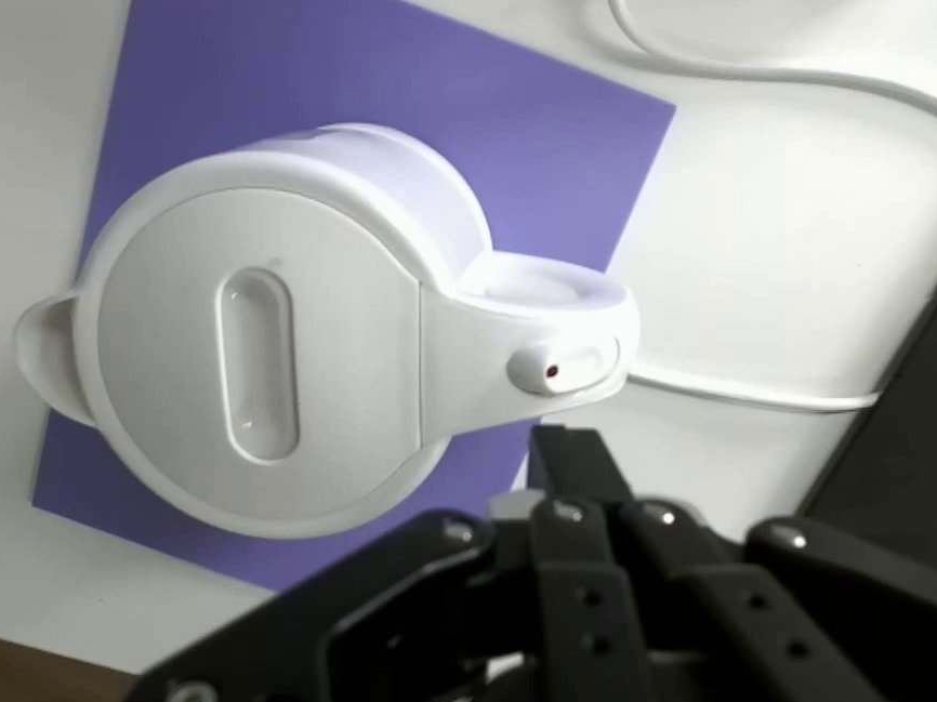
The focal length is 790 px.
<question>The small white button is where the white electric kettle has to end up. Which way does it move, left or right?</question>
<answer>Right</answer>
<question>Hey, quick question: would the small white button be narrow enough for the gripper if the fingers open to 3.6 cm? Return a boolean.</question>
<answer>True</answer>
